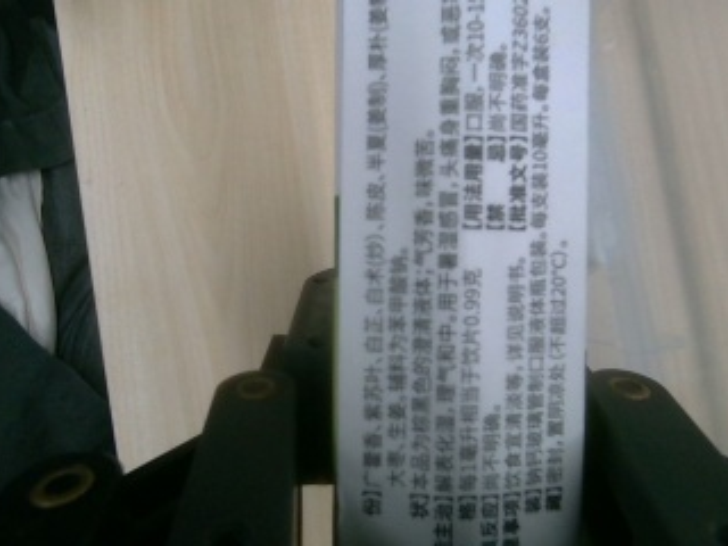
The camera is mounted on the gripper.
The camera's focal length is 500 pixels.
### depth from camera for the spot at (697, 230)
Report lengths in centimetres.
26.1

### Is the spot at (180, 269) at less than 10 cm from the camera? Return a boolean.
False

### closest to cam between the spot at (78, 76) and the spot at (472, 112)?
spot at (472, 112)

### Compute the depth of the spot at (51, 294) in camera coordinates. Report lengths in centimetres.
32.6

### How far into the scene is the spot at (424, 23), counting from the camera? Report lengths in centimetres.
6.4

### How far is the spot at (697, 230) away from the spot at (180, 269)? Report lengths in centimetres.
27.0

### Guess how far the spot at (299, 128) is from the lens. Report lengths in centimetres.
25.2

